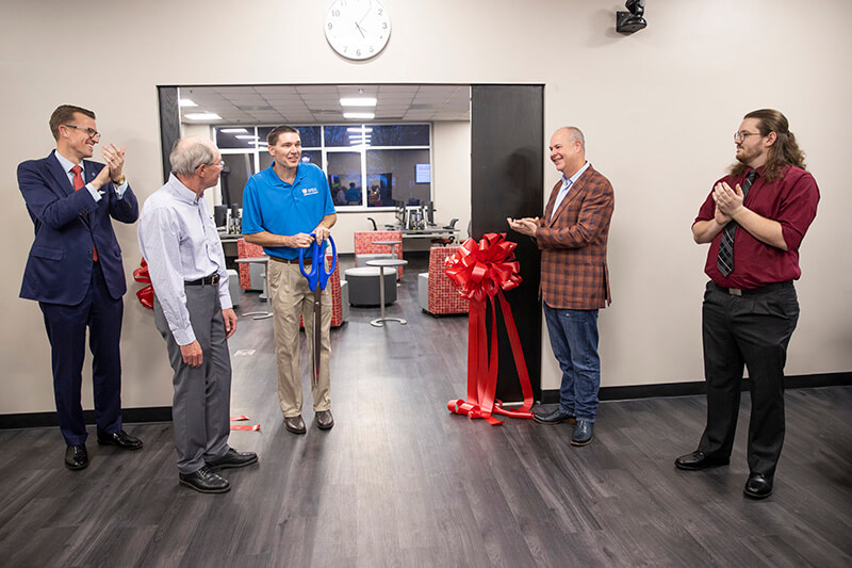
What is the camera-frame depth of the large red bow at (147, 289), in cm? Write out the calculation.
Edges: (141, 259), (153, 308)
Real size parallel to the image plane ≈ 30.5 cm
Size in pixels = √((153 - 141)² + (308 - 259)²) = 50 px
Focal length ≈ 580 px
Depth = focal length × real size / size in pixels = 580 × 30.5 / 50 = 353.8 cm
